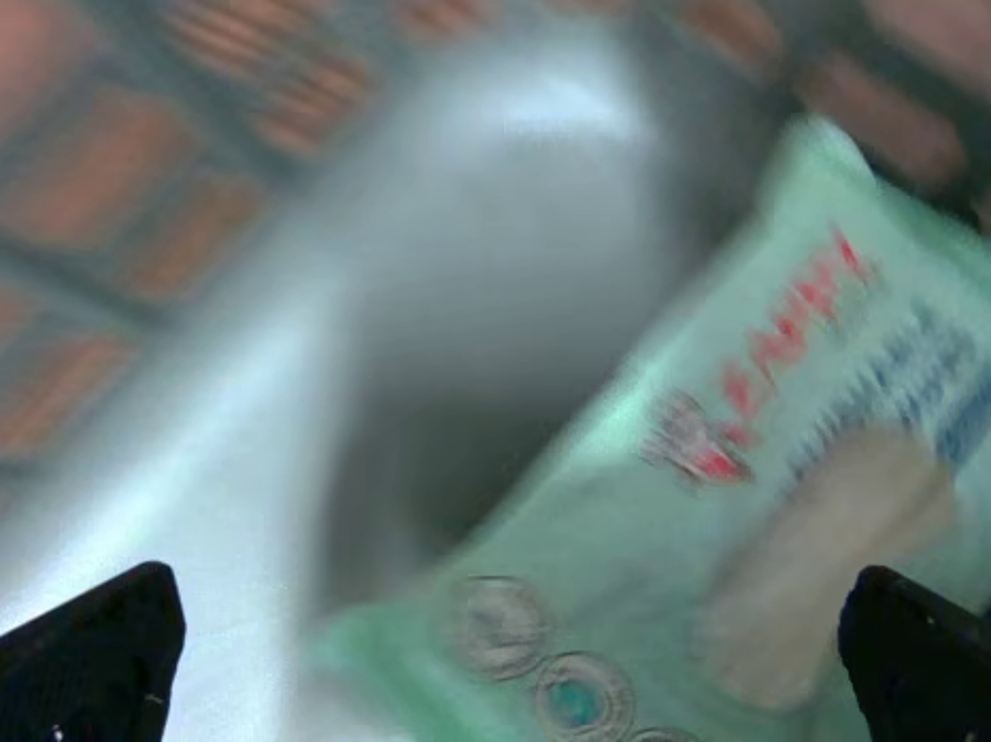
For alignment with the green packet, what lateral step should the arm take? right by 57 mm
To point directly at the green packet, which way does the arm need to shift in the wrist camera view, upward or downward? up
From the fingertips, how far forward (along the gripper axis) is the green packet? 20 mm
